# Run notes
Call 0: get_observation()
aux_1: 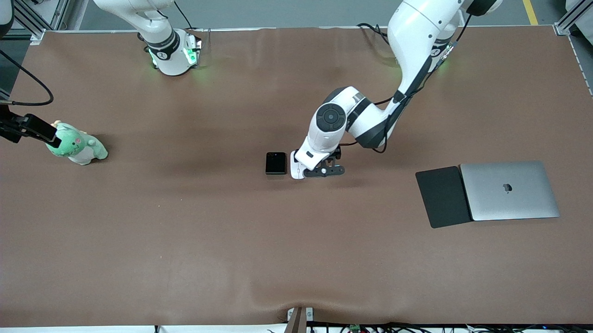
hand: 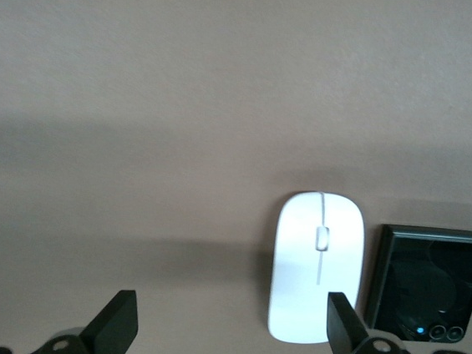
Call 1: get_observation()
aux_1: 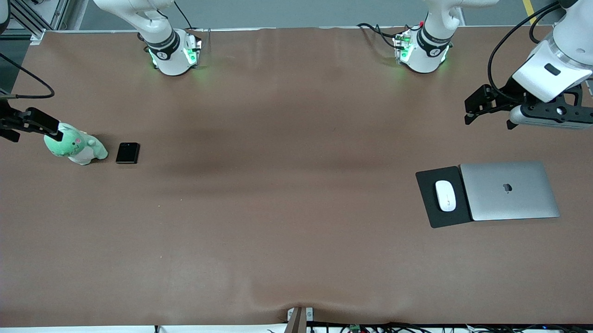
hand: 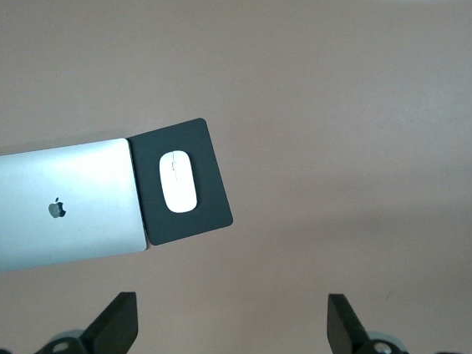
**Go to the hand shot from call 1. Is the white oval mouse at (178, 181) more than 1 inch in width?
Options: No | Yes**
Yes

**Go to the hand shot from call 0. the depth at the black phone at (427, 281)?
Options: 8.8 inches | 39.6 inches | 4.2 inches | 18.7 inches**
8.8 inches

